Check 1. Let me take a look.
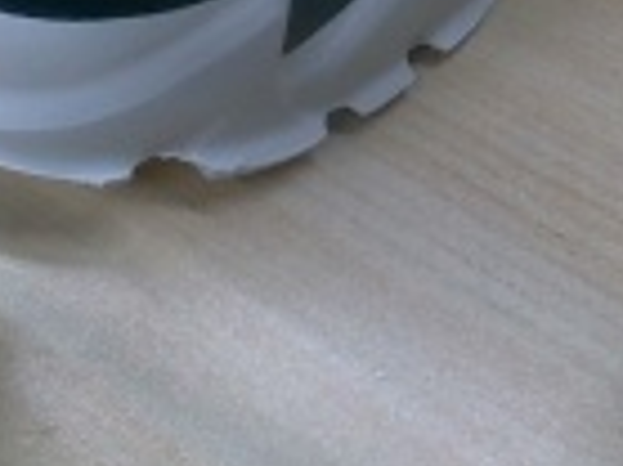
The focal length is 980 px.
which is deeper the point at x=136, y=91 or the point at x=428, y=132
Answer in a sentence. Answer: The farther one is the point at x=428, y=132.
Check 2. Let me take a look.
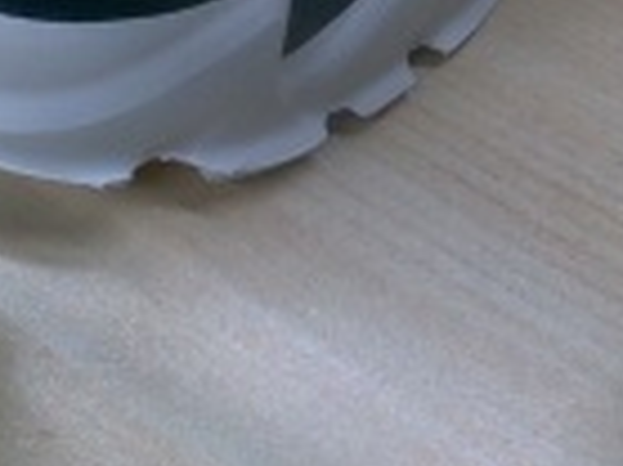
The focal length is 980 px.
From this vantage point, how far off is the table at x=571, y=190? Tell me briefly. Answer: Depth: 11.2 cm.
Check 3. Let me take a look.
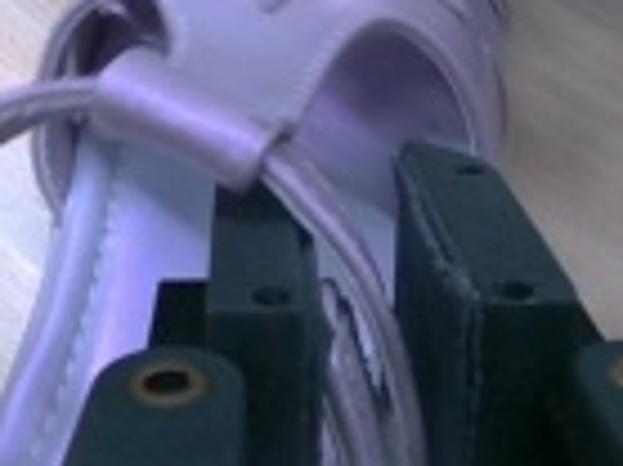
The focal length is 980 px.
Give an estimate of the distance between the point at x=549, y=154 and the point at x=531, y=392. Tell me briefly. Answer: About 10.2 cm apart.
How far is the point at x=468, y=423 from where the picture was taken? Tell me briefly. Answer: Roughly 7.8 cm.
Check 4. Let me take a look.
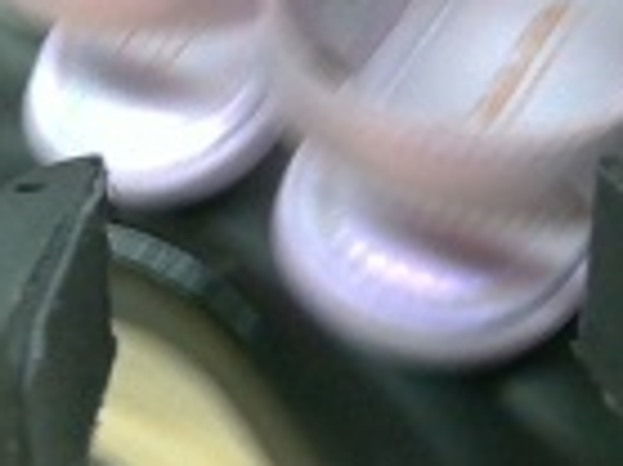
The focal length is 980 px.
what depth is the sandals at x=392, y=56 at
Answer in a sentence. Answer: That's 17.9 cm.
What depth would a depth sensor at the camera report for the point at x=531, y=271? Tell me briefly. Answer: Depth: 14.9 cm.
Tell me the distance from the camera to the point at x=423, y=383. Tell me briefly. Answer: About 14.9 cm.
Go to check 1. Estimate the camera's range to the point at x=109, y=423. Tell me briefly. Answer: 10.0 cm.
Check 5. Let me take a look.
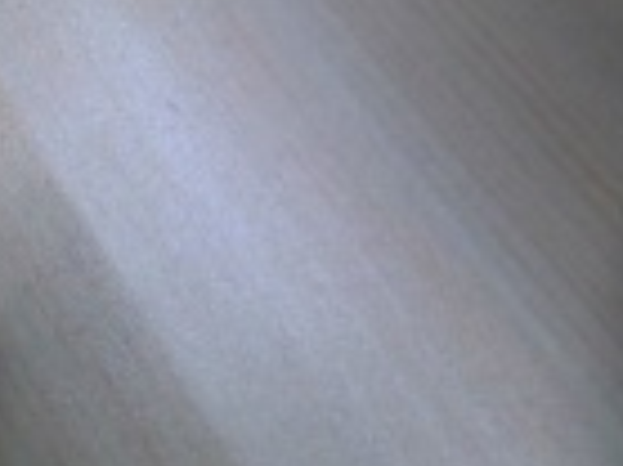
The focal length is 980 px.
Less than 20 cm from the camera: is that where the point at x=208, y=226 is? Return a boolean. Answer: True
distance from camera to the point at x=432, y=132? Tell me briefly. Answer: 11.7 cm, roughly.
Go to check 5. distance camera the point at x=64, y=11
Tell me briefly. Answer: 12.3 cm from the camera.
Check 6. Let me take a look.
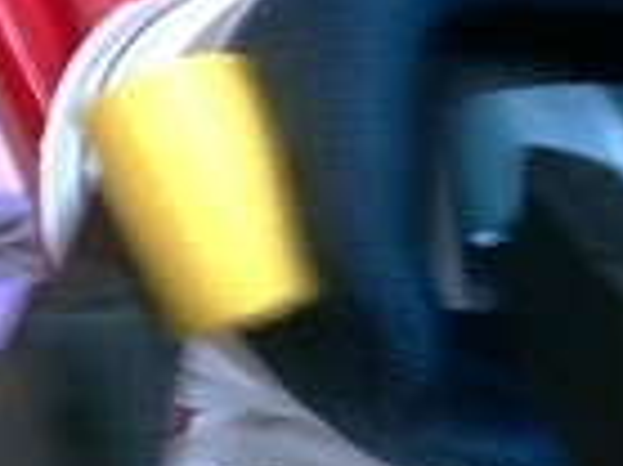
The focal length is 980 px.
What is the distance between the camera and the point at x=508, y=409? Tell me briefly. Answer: Depth: 11.5 cm.
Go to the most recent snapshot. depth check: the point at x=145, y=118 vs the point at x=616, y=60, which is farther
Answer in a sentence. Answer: The point at x=616, y=60 is the more distant one.
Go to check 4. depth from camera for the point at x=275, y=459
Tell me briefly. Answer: Roughly 15.8 cm from the viewpoint.
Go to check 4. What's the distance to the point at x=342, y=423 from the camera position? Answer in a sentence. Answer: I'd say 14.7 cm.
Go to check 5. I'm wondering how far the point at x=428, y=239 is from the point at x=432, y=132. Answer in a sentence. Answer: It comes to 1.4 cm.
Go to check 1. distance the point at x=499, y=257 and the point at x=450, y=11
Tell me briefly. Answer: About 2.9 cm, straight-line.
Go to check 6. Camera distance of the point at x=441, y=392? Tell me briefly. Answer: Looks like 11.3 cm.
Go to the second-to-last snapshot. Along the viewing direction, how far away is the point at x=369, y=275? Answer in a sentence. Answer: I'd say 10.9 cm.
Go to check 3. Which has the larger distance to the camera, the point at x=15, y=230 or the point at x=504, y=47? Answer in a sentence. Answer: That would be the point at x=504, y=47.
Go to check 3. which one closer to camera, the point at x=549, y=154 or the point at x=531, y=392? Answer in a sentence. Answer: The point at x=531, y=392 is closer to the camera.
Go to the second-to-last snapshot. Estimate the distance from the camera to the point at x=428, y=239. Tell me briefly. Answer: Around 11.1 cm.
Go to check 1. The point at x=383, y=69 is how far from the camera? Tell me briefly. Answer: Maybe 11.1 cm.
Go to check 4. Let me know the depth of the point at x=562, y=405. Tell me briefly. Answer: Roughly 14.9 cm.
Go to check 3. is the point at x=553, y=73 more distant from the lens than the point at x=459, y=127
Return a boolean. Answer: True
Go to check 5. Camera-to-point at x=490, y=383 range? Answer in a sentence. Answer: It's roughly 10.5 cm from the lens.
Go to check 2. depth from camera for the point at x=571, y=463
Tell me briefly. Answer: About 10.0 cm.
